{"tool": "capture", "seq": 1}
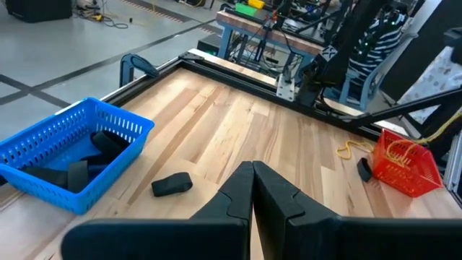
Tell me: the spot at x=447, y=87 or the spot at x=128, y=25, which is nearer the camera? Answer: the spot at x=447, y=87
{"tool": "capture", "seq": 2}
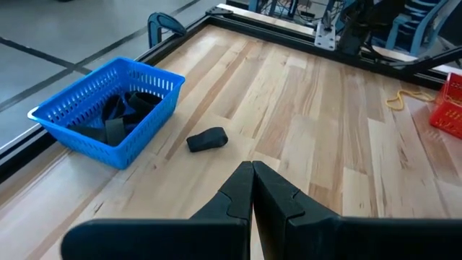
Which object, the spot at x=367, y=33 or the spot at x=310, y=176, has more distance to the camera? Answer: the spot at x=367, y=33
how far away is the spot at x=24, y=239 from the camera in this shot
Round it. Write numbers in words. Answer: twenty-one centimetres
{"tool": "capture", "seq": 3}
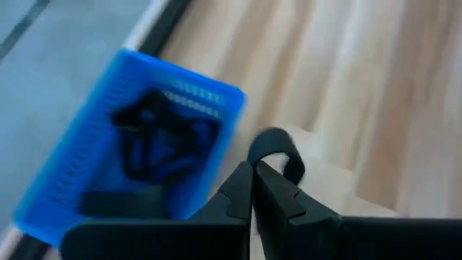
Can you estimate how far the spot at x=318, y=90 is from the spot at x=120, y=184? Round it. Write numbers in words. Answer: twenty-two centimetres
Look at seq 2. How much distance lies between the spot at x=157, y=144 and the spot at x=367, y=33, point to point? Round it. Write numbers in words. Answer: fifty-two centimetres
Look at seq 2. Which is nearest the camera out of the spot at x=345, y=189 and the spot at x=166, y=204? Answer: the spot at x=166, y=204
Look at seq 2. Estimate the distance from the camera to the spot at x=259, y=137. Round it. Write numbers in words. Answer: thirty-five centimetres
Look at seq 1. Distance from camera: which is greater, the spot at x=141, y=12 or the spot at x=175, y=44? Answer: the spot at x=141, y=12
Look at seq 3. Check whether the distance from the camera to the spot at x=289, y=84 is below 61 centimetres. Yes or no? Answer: yes
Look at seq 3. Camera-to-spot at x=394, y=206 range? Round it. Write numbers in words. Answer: twenty-one centimetres
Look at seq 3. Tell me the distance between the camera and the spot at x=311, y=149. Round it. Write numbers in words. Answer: twenty-three centimetres
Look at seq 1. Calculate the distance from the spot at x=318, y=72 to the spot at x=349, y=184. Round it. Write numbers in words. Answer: twenty-eight centimetres
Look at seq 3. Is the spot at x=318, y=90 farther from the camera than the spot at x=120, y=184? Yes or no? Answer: yes
